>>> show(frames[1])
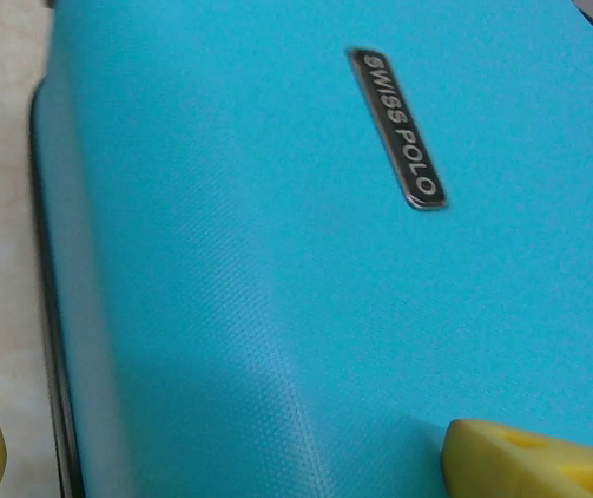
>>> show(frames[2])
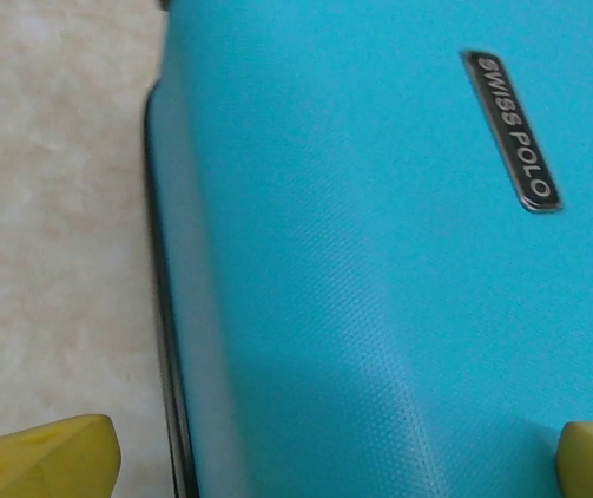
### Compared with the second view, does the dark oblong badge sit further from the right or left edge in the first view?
right

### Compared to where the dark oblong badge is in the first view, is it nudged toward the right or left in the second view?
right

